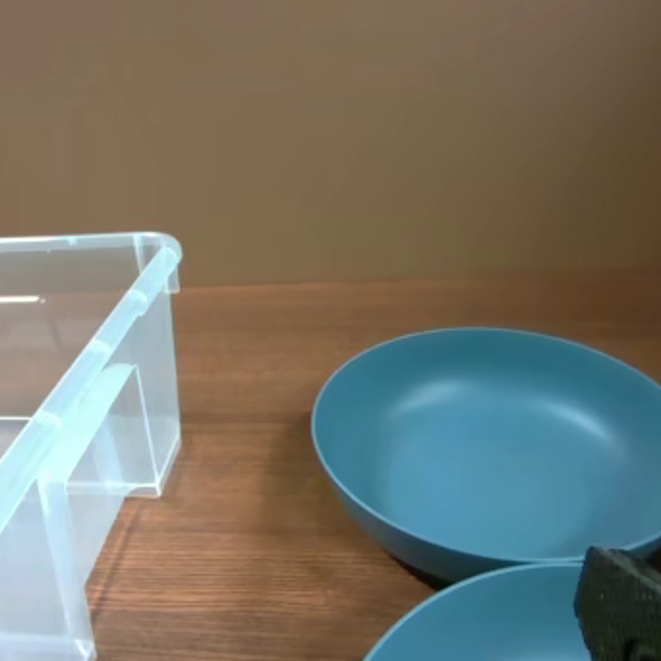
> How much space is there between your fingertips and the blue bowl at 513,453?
Close to 0.318 metres.
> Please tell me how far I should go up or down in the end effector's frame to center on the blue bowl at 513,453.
You'd move 0.147 metres down.
